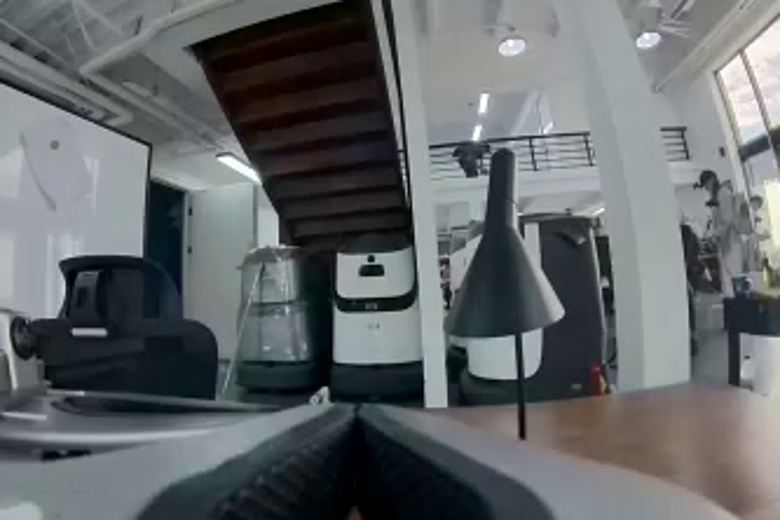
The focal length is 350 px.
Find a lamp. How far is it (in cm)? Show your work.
Position in the image: (504, 293)
Edge pixels: (465, 280), (562, 307)
Size in pixels = sqrt((562 - 465)^2 + (307 - 280)^2) = 101 px
Physical size ≈ 11.7 cm
Distance = focal length * physical size / size in pixels = 350 * 11.7 / 101 = 40.5 cm
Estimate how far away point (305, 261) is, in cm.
261.3
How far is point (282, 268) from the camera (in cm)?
257.9
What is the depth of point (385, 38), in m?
2.307
